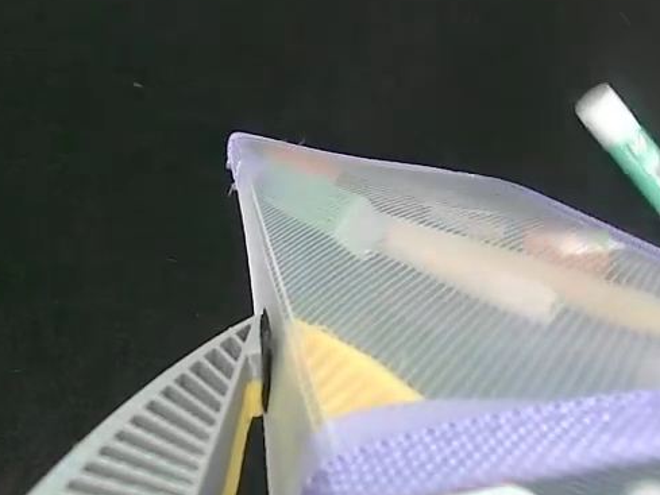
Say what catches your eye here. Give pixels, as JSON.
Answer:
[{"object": "pale pen-like stick", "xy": [458, 265]}, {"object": "orange-tinted pencil-like stick", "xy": [606, 293]}]

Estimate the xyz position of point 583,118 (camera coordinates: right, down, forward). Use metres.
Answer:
(0.155, -0.079, 0.369)

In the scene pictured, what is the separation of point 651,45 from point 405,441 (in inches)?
15.42

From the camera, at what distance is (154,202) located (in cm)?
30.6

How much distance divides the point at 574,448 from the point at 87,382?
0.809ft

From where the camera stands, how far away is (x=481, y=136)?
35.5 cm

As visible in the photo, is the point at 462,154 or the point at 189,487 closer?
the point at 189,487

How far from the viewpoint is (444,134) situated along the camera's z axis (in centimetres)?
35.0

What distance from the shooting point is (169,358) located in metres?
0.30

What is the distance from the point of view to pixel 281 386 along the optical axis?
0.12 meters

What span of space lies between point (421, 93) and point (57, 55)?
19.4 centimetres

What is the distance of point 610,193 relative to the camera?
37.0cm

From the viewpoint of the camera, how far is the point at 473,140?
1.160 ft

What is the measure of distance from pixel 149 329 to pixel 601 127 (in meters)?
0.29

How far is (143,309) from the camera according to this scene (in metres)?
0.30

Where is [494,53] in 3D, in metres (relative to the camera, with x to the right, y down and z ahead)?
(0.099, -0.117, 0.364)

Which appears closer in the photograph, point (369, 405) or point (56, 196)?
point (369, 405)
